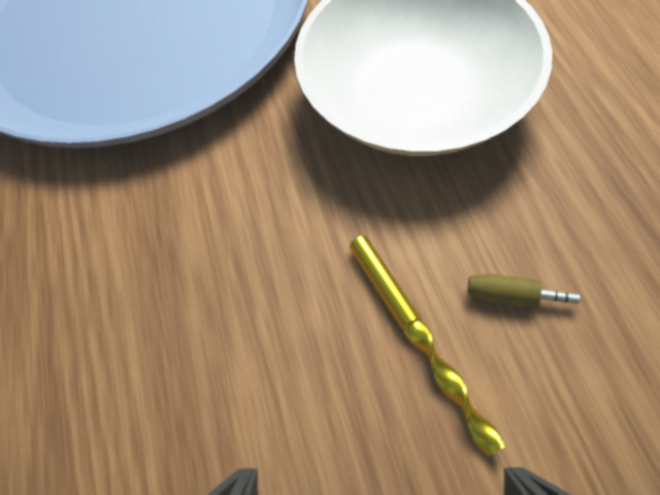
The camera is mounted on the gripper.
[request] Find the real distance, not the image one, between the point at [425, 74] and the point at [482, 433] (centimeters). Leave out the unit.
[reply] 15
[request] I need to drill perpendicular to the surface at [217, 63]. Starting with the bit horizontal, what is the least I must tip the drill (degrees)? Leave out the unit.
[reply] 90
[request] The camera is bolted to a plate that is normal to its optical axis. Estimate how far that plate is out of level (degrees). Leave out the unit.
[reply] 27
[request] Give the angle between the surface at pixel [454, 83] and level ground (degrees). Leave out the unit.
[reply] 0
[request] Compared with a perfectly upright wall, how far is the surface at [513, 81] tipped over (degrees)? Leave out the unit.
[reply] 42
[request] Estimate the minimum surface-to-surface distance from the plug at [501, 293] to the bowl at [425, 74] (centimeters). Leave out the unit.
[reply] 5
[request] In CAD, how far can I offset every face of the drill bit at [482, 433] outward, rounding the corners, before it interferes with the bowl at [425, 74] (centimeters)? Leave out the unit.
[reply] 3
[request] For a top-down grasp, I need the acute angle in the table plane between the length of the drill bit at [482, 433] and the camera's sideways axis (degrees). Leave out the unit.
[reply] 61
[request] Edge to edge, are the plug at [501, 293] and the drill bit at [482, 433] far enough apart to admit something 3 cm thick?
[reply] No.
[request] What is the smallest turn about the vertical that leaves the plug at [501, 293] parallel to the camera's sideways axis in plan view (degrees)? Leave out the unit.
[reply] 10
